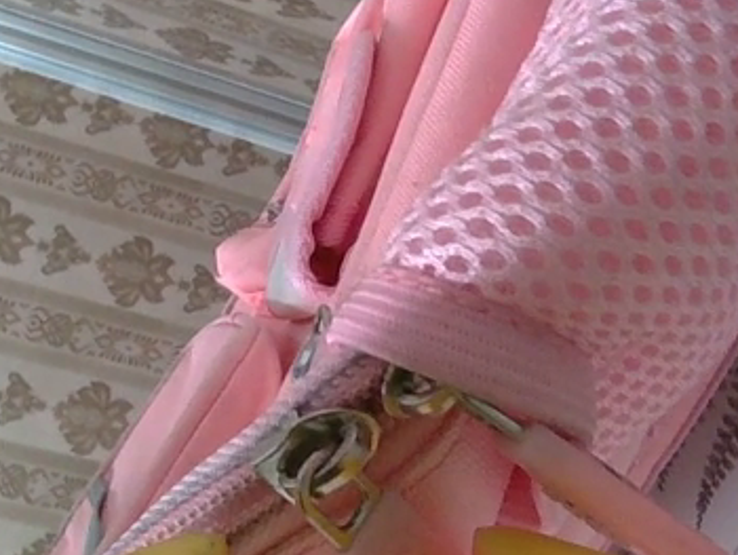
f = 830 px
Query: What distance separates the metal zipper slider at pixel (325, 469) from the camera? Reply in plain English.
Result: Along the camera's viewing axis, the metal zipper slider at pixel (325, 469) is 3.2 in out.
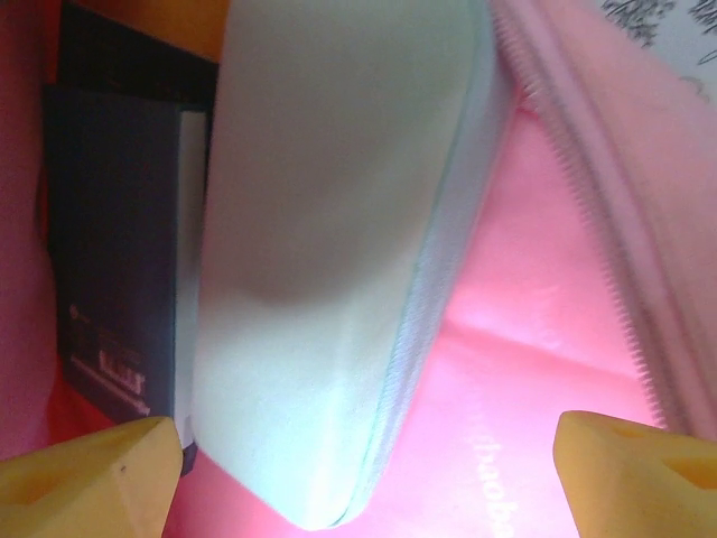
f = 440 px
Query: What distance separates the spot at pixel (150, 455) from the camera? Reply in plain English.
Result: Along the camera's viewing axis, the spot at pixel (150, 455) is 3.2 in out.
